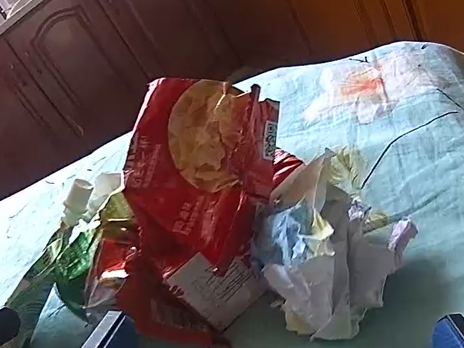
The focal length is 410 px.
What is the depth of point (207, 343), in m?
0.193
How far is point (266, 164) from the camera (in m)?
0.175
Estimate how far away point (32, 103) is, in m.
1.290
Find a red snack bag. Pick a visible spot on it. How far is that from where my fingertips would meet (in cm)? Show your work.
Where the fingertips would meet: at (285, 316), depth ~ 12.9 cm
Red snack bag: at (197, 174), depth ~ 17.0 cm
Ahead = object depth - fingertip depth = 17.0 - 12.9 = 4.1 cm
Right of the fingertips ~ -3.6 cm
Down from the fingertips ~ -4.8 cm
Total distance = sqrt(ahead**2 + right**2 + down**2) = sqrt(4.1**2 + (-3.6)**2 + (-4.8)**2) = 7.3 cm
